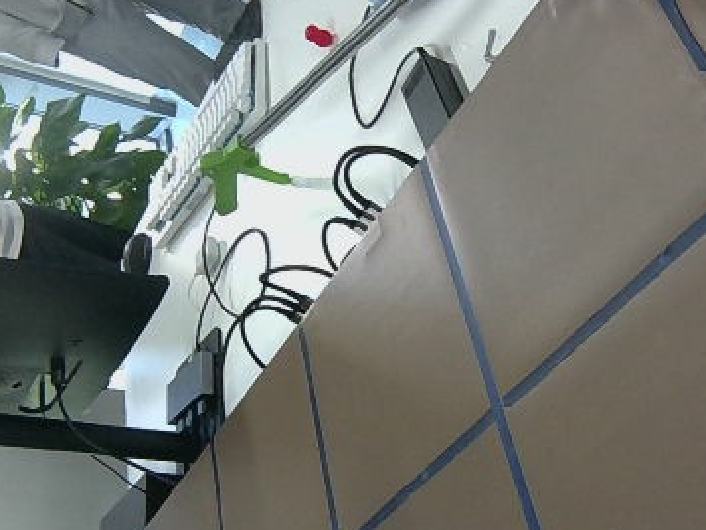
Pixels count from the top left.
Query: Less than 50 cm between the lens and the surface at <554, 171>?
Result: No
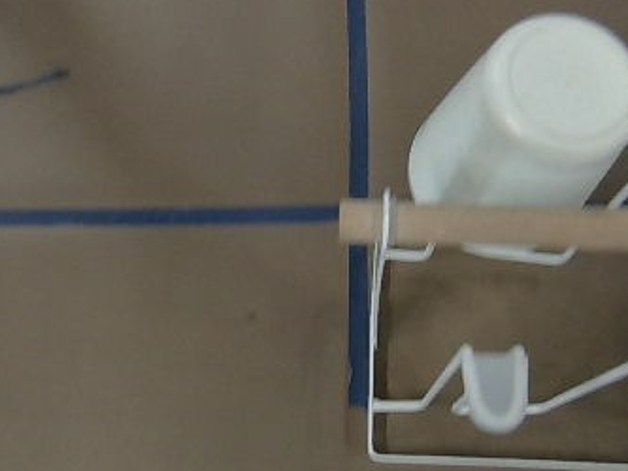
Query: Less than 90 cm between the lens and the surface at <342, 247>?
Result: Yes
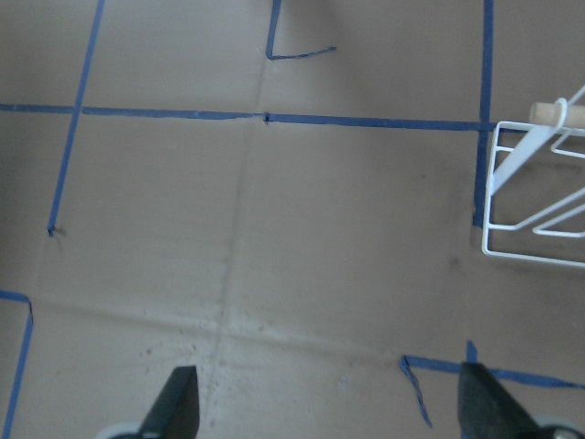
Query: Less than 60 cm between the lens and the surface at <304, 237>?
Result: Yes
